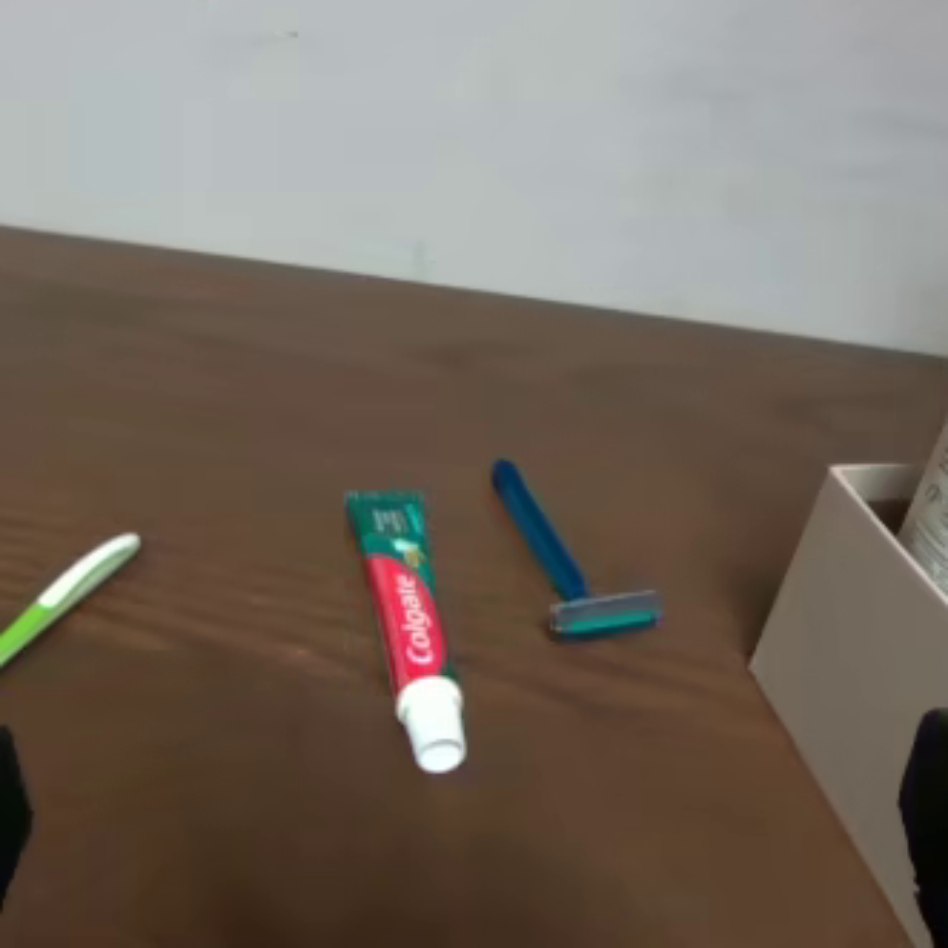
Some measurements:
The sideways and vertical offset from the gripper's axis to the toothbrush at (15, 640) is 14.6 centimetres left and 12.9 centimetres down.
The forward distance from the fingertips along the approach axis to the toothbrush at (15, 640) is 18.2 centimetres.
